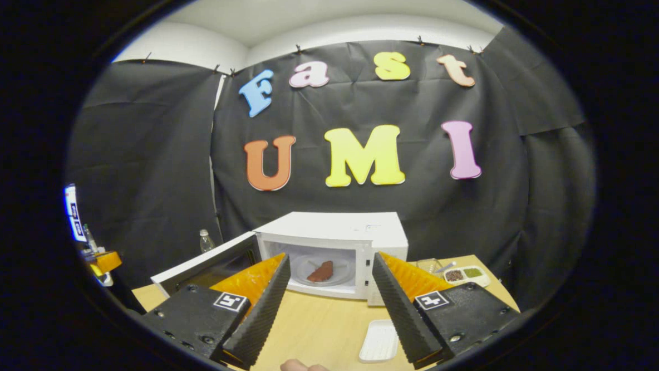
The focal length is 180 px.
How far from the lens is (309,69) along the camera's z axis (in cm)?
83.7

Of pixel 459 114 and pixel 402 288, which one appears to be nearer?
pixel 402 288

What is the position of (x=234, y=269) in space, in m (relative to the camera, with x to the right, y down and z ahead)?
(-0.224, 0.228, 0.336)

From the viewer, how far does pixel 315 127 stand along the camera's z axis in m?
0.84

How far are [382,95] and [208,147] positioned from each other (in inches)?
41.74

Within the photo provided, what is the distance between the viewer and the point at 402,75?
730 millimetres

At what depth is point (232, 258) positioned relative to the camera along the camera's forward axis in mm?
343

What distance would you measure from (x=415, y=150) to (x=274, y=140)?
70.9cm

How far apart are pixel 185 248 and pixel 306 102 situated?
115.8 centimetres

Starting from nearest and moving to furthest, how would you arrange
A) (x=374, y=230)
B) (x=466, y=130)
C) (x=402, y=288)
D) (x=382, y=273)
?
(x=402, y=288)
(x=382, y=273)
(x=374, y=230)
(x=466, y=130)

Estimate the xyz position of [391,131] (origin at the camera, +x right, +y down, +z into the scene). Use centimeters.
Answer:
(29.1, -28.4, 76.6)

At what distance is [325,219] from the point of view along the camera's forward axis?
0.61m

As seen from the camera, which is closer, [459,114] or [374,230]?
[374,230]

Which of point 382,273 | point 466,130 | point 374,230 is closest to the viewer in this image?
point 382,273

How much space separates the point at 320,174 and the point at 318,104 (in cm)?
41.2

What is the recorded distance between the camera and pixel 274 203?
0.89 meters

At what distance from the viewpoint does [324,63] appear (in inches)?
32.05

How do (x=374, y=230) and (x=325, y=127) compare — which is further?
(x=325, y=127)

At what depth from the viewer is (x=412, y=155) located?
75.0 cm

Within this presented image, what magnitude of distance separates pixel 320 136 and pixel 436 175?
0.59m

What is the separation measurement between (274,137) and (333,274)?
30.83 inches

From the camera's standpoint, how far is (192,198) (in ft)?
2.64

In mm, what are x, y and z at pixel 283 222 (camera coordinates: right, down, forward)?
(-157, 143, 580)
